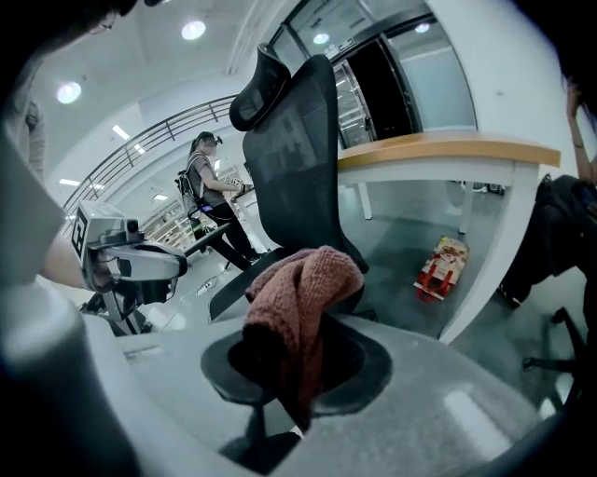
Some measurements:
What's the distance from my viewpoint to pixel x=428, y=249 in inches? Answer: 31.5 in
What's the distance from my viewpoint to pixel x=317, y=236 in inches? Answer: 15.5 in
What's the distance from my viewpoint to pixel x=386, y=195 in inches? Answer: 66.8 in
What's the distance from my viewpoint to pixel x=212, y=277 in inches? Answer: 70.4 in
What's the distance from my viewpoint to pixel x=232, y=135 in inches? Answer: 121.6 in
